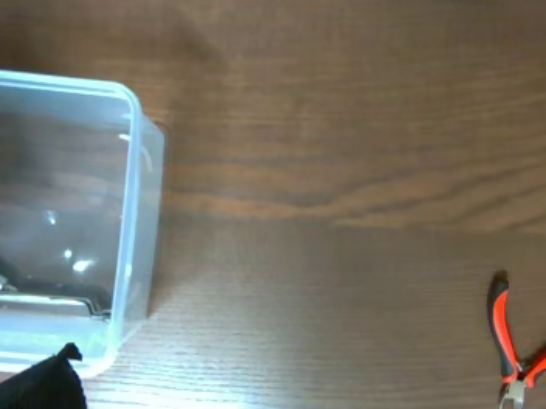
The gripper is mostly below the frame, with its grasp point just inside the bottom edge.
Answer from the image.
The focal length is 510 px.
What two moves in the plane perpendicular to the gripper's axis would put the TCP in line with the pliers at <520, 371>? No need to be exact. 16 cm to the right, 21 cm down
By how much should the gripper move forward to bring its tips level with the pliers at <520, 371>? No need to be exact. 24 cm
